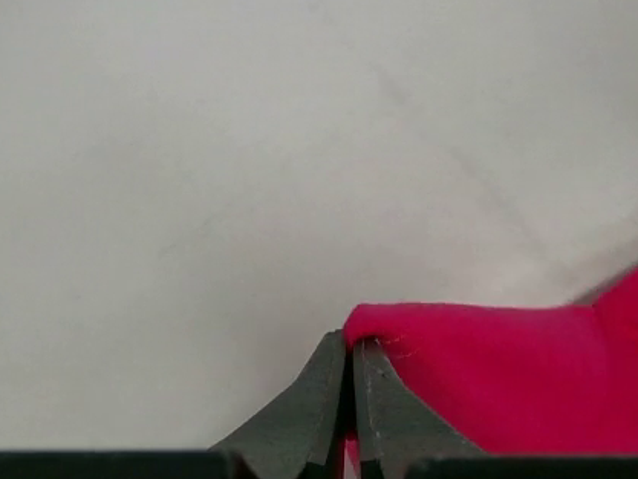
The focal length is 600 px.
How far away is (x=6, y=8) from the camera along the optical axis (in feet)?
1.436

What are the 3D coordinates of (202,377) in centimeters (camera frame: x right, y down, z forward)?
(-6.8, 8.2, 35.5)

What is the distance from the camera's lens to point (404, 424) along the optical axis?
0.087 meters

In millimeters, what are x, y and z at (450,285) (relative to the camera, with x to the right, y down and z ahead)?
(81, 28, 364)

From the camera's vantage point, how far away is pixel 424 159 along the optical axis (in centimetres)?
38.9

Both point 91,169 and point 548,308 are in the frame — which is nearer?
point 548,308

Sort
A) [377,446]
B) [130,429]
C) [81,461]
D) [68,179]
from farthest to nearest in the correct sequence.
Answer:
[68,179] → [130,429] → [377,446] → [81,461]

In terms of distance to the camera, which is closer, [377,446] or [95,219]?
[377,446]

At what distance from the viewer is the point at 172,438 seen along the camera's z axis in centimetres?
34.6

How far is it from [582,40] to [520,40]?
0.139ft

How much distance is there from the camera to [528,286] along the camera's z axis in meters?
0.361

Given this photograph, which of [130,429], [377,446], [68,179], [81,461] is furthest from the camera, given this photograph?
[68,179]

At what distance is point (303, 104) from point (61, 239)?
6.93 inches

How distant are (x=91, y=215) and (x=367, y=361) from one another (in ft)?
1.028

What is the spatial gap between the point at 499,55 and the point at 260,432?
0.381 metres

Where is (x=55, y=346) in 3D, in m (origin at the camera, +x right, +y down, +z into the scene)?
(-0.157, 0.064, 0.365)

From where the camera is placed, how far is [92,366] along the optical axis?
360 mm

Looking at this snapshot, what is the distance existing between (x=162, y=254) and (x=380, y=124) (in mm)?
162

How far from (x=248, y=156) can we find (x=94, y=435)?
0.193 metres

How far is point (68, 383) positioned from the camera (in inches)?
14.10

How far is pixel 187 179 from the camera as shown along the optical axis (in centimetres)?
39.3

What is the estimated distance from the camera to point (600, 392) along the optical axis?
309mm

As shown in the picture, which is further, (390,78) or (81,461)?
(390,78)
